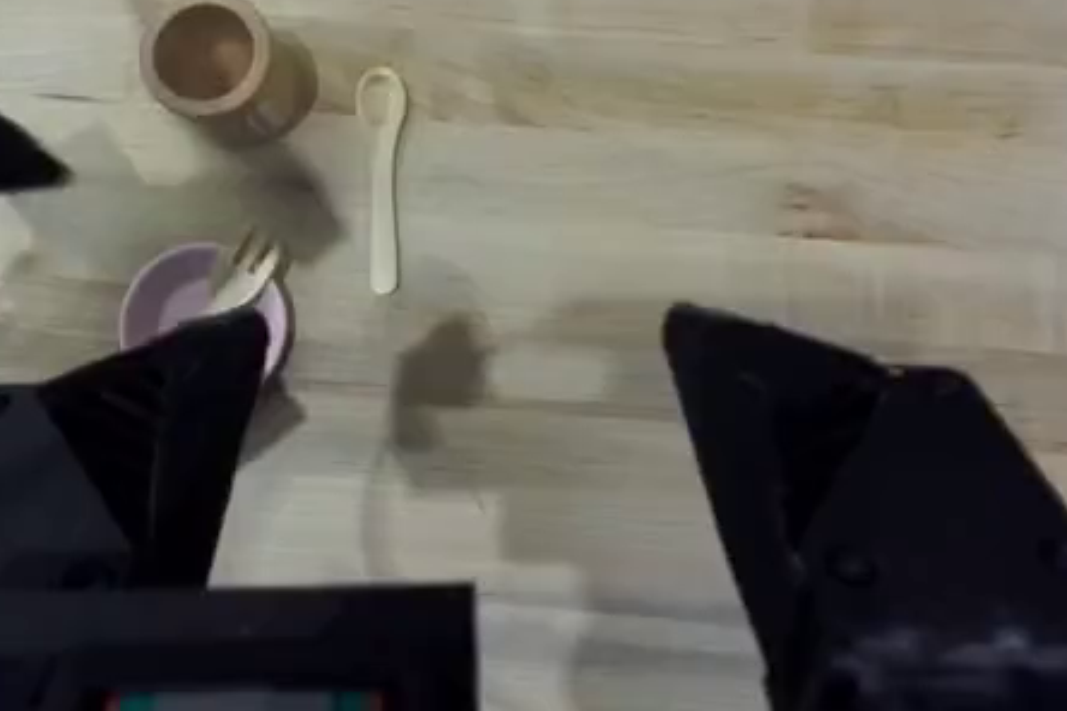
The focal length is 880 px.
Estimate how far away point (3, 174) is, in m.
0.340
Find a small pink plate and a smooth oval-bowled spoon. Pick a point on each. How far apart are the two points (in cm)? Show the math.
Small pink plate: at (171, 289), depth ~ 42.2 cm
Smooth oval-bowled spoon: at (380, 87), depth ~ 43.1 cm
Gap across the image ~ 14.0 cm
Depth gap = 43.1 - 42.2 = 0.9 cm
Total distance = sqrt(gap across the image**2 + depth gap**2) = sqrt(14.0**2 + 0.9**2) = 14.0 cm
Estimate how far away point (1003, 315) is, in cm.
40.8
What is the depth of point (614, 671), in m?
0.399
